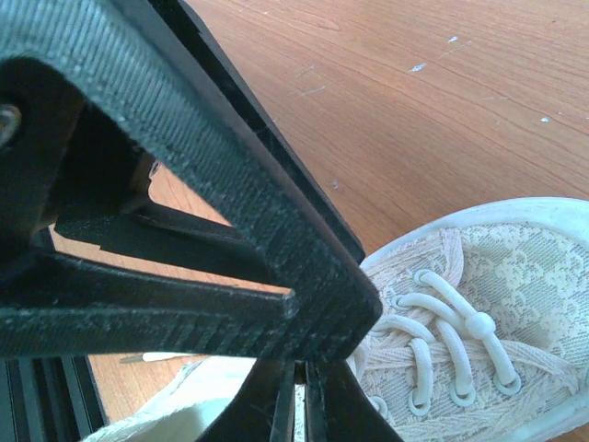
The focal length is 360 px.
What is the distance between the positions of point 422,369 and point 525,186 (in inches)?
5.64

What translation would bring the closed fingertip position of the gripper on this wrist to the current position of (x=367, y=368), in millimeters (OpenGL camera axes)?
(24, -16, -26)

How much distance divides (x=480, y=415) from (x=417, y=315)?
0.124 feet

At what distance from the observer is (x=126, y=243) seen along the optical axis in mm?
93

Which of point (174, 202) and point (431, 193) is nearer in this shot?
point (431, 193)

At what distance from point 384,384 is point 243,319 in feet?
0.264

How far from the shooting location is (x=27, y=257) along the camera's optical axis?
65 mm

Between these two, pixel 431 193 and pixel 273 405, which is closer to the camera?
pixel 273 405

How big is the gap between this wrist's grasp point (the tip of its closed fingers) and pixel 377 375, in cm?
4.2

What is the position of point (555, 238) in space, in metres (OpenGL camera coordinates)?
(0.104, -0.007, -0.142)

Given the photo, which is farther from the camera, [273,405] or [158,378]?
[158,378]

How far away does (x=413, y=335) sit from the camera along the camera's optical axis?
0.131 metres

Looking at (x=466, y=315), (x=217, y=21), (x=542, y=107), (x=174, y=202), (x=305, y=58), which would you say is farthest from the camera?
(x=217, y=21)

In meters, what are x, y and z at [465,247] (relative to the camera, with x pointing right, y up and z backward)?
(0.074, -0.012, -0.157)

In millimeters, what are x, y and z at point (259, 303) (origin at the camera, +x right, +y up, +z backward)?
(-6, -15, -65)

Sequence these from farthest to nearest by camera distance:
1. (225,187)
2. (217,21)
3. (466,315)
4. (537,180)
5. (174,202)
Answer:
(217,21) > (174,202) > (537,180) > (466,315) > (225,187)

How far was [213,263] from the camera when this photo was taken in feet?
0.301

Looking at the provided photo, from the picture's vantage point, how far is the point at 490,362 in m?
0.125

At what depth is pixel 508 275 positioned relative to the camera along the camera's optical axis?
153mm

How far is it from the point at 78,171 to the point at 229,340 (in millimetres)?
56

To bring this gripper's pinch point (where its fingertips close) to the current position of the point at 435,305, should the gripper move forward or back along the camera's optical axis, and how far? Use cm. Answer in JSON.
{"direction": "forward", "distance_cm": 4.1}

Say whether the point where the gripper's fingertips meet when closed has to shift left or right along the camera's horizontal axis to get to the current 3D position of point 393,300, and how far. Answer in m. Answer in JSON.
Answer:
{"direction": "right", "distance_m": 0.039}

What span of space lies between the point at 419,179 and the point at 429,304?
11.5 centimetres

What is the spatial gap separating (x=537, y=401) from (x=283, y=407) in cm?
10.4

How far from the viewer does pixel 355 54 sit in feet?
1.034

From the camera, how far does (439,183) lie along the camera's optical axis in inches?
8.89

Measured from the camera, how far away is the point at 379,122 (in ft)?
0.875
